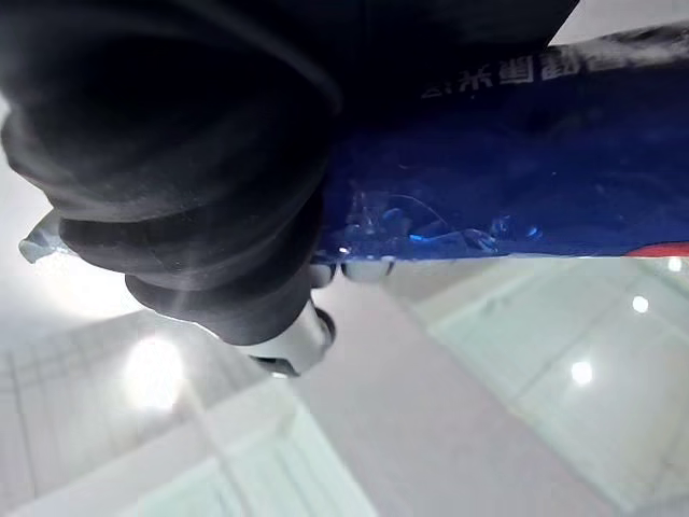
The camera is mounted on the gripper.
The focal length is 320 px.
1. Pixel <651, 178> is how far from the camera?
Around 5.7 cm
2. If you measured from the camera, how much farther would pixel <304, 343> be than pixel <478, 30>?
Around 7.5 cm
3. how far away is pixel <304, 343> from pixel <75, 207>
Around 9.4 cm
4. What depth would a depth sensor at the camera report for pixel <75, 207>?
Around 6.7 cm
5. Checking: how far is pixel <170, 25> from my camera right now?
Around 4.8 cm
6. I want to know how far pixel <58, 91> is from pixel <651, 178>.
Around 10.1 cm
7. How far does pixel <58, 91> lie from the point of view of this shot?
Around 5.1 cm
